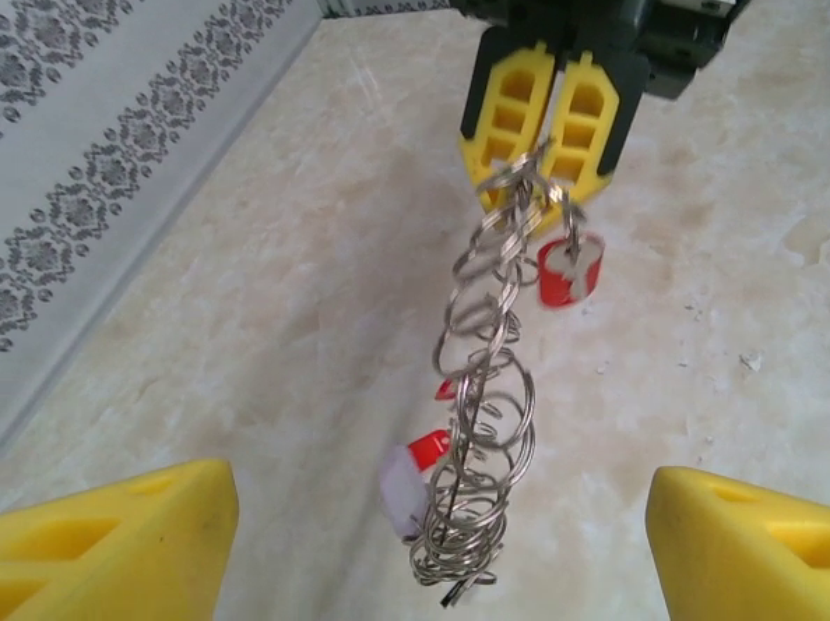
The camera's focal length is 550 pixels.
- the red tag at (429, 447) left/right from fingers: 0.8 cm left
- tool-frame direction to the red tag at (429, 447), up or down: down
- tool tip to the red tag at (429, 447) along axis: 23.2 cm
